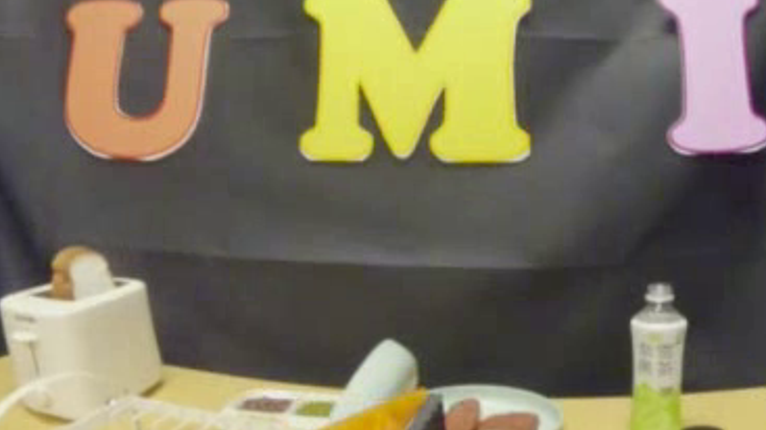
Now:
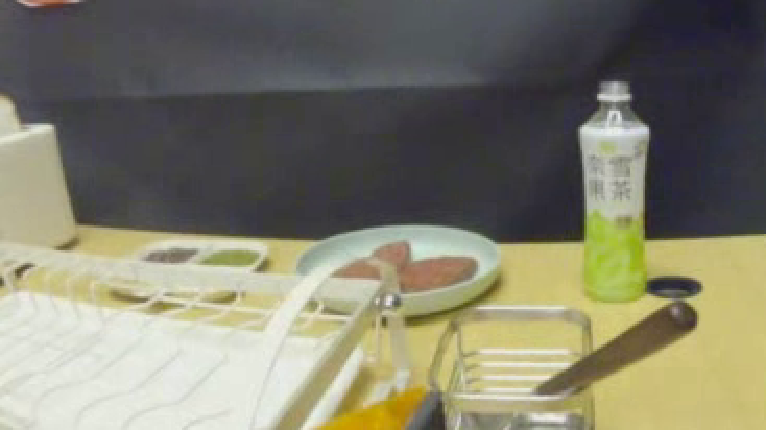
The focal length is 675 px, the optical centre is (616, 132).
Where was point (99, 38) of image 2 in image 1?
[172, 198]
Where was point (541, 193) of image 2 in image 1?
[582, 352]
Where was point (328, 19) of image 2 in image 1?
[392, 203]
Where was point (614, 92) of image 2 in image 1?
[659, 293]
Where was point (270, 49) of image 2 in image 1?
[338, 225]
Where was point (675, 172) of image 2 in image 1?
[700, 341]
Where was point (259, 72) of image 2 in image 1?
[330, 243]
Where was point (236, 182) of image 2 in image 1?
[307, 337]
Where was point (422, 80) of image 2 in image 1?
[479, 258]
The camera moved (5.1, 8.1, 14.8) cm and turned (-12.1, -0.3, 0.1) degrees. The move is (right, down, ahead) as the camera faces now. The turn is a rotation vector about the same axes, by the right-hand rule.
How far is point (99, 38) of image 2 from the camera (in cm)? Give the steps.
Match in image 1: (172, 198)
Lens distortion: too large to triangulate
Estimated depth ≈ 73.7 cm
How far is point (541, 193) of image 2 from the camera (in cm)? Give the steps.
Match in image 1: (582, 352)
Lens distortion: too large to triangulate
Estimated depth ≈ 85.7 cm
